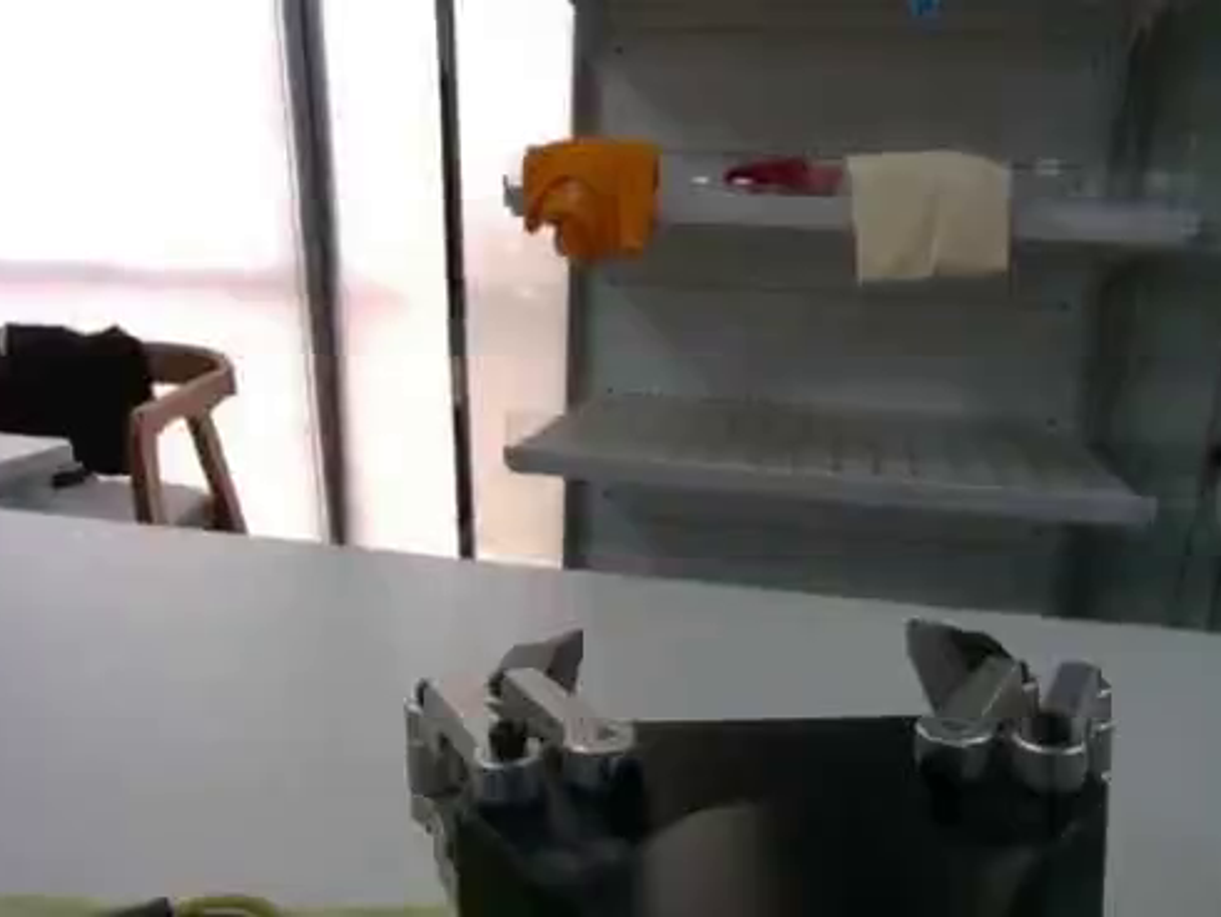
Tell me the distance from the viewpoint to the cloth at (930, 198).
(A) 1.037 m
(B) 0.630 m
A
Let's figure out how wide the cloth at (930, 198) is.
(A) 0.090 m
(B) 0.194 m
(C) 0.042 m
B
